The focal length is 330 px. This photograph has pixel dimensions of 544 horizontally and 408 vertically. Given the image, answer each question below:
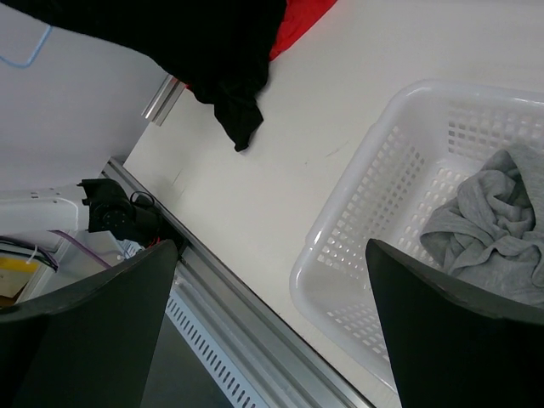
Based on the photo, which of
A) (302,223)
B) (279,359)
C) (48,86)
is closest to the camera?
(279,359)

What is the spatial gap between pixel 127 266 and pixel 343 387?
0.347m

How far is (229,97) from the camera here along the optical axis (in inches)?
23.69

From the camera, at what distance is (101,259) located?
710 mm

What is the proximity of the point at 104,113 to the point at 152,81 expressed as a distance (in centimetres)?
13.8

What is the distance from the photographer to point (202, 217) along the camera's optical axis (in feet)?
1.931

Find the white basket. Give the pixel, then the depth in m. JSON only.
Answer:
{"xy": [340, 246], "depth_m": 0.355}

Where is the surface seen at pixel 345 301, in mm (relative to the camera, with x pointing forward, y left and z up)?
(358, -79, -100)

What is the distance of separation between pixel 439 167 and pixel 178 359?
0.463 metres

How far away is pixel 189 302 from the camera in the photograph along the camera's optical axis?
1.767ft

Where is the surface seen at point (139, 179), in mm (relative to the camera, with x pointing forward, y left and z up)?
(739, 298, 64)

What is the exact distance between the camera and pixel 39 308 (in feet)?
0.242

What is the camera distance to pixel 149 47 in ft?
1.811

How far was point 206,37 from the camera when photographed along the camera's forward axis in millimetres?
574

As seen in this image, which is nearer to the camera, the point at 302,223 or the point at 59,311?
the point at 59,311

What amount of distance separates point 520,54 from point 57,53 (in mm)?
788

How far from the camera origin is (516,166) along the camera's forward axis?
0.298 metres

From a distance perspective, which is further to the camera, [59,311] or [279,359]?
[279,359]
